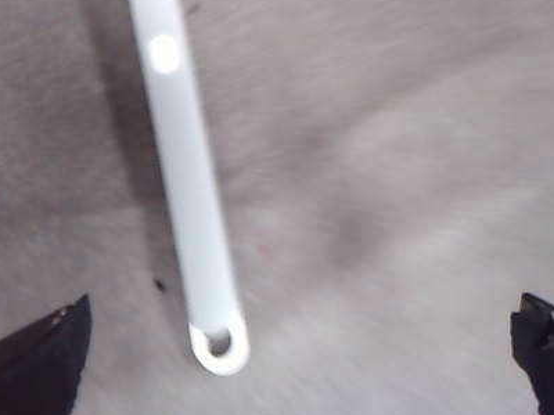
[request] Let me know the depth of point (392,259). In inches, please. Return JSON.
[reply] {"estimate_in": 10.5}
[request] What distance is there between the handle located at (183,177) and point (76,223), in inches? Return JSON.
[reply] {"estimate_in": 1.8}
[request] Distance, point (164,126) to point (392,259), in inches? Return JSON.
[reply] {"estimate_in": 4.3}
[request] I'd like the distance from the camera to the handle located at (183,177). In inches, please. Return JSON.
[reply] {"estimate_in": 9.9}
